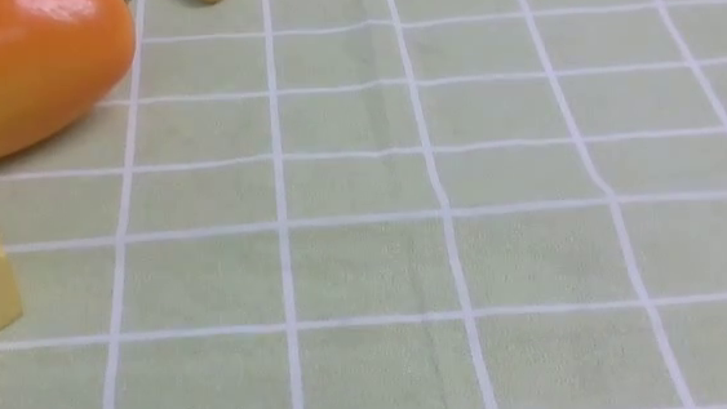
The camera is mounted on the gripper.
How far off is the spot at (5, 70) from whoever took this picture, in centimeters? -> roughly 35.4 cm
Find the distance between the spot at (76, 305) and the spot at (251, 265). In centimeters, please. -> roughly 5.1 cm
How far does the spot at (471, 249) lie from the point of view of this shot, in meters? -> roughly 0.341 m
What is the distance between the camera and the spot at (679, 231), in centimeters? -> roughly 34.7 cm
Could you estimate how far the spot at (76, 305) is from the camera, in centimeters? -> roughly 32.3 cm
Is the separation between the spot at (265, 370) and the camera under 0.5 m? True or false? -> true
